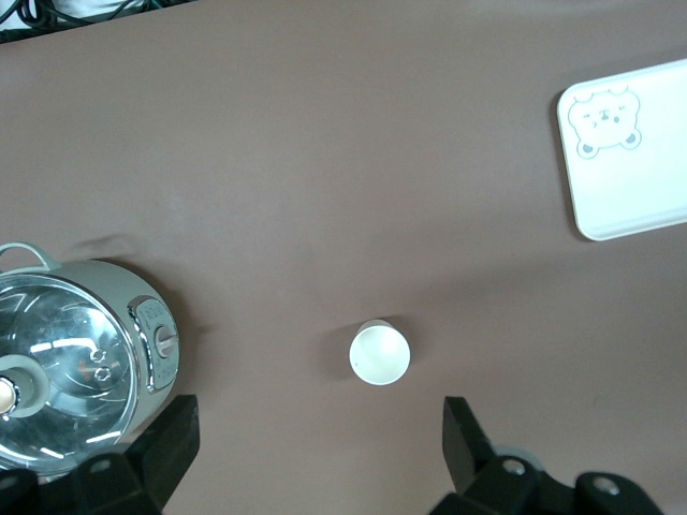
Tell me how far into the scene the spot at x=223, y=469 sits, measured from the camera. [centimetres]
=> 62.7cm
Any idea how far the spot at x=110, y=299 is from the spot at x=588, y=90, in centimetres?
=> 68.8cm
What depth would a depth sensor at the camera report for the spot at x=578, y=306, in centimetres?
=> 60.9cm
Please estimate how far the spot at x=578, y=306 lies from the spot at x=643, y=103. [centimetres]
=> 30.1cm
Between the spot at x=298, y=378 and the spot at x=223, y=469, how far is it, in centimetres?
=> 18.4cm
